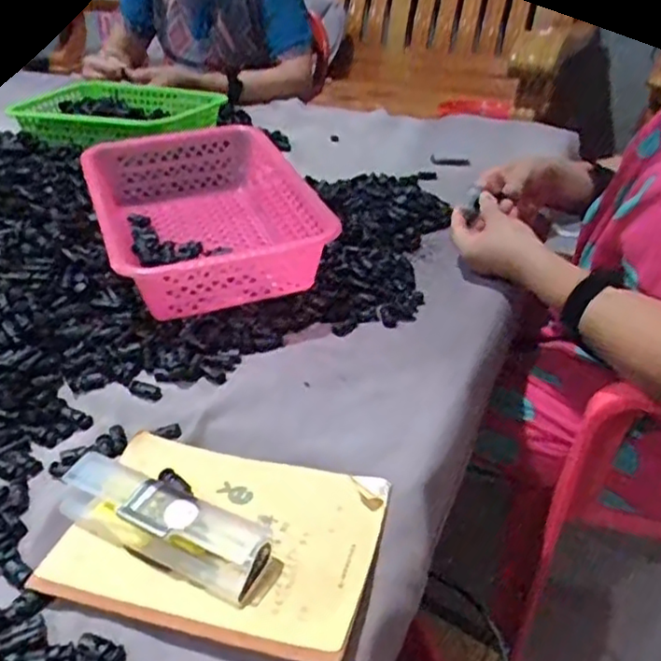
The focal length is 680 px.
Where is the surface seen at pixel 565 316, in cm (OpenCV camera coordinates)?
(25.2, -1.6, 72.6)

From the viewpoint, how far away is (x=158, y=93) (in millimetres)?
1138

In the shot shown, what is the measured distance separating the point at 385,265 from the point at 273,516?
345 mm

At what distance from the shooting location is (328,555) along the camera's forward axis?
1.493 ft

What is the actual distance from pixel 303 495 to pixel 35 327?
1.001 feet

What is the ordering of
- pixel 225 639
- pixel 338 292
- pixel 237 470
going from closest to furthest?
pixel 225 639 < pixel 237 470 < pixel 338 292

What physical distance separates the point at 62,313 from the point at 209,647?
36.2cm

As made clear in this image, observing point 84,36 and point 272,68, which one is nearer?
point 272,68

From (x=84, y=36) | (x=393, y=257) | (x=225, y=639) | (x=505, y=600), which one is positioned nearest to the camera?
(x=225, y=639)

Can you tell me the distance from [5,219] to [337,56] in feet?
5.485

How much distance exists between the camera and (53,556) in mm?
454

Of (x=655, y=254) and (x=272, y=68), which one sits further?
(x=272, y=68)

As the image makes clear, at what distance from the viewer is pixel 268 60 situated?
4.393ft

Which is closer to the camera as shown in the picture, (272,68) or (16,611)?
(16,611)

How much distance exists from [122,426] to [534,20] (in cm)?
166.7

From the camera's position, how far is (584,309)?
27.35 inches

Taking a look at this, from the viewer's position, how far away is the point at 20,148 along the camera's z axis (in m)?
0.803

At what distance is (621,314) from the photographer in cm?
66.7

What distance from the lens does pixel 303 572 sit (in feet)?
1.455

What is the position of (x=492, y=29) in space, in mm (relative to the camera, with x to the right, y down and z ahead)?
(449, -835, 1878)

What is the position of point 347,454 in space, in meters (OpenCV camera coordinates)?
(0.014, 0.098, 0.539)

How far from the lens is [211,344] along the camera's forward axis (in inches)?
24.62

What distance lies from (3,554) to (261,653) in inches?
7.84
